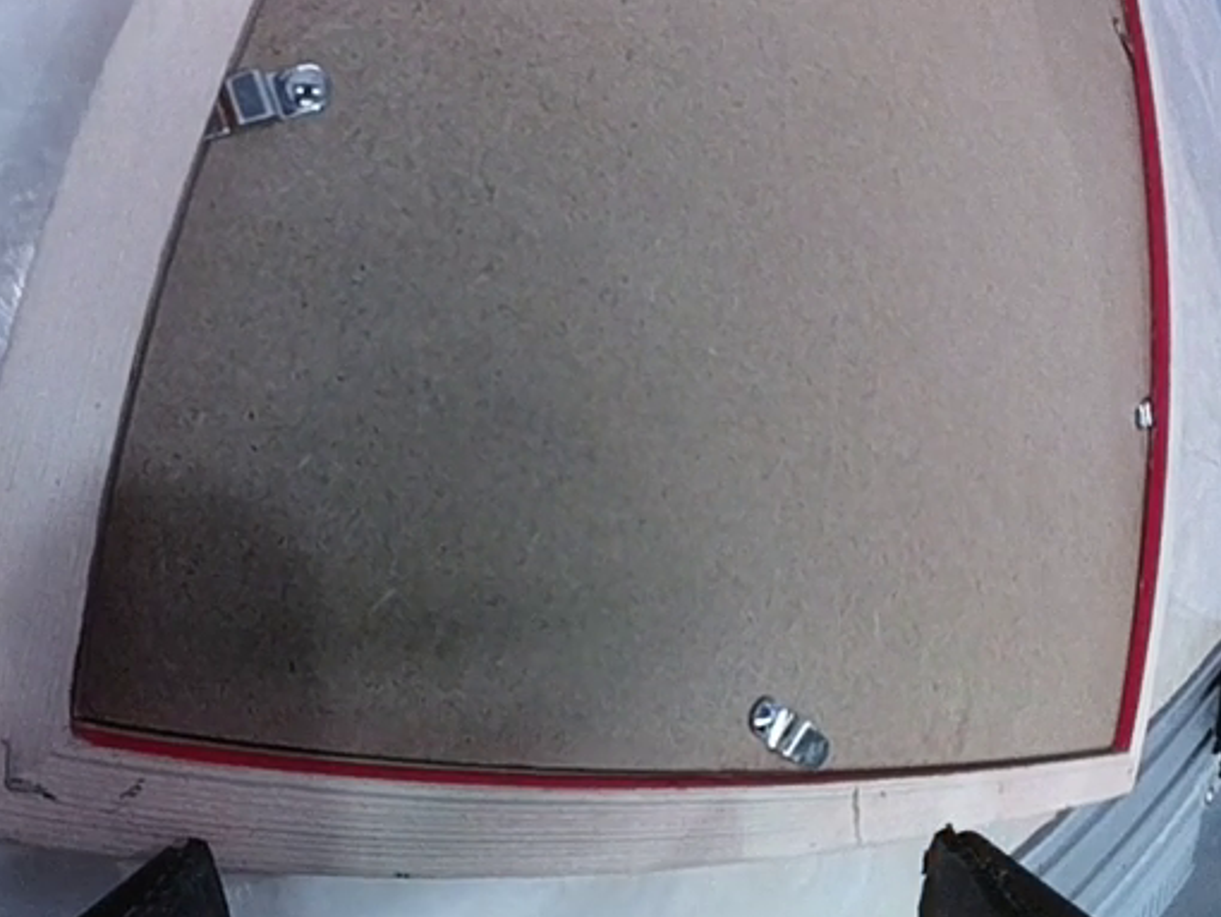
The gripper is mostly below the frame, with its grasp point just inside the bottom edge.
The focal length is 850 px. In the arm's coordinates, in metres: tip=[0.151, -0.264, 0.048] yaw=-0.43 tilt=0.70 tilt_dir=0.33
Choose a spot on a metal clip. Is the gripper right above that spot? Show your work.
Metal clip: pixel (254, 96)
Going straight down, the gripper lands at: (465, 822)
Gap right in the picture ≈ -0.030 m
Gap up in the picture ≈ 0.108 m
Picture right, in the arm's axes = (cos(yaw), sin(yaw)) = (cos(-0.43), sin(-0.43)) = (0.909, -0.417)
Picture up, in the arm's axes = (-sin(yaw), cos(yaw)) = (0.417, 0.909)
Move = gap right × picture right + gap up × picture up = -0.030 × (0.909, -0.417) + 0.108 × (0.417, 0.909) = (0.018, 0.111) m
New position = tip + move = (0.151, -0.264) + (0.018, 0.111) = (0.169, -0.153) m
Distance to move = √(0.018² + 0.111²) = 0.112 m
Lined up (within 0.02 m)? 0.112 ≥ 0.02, so no
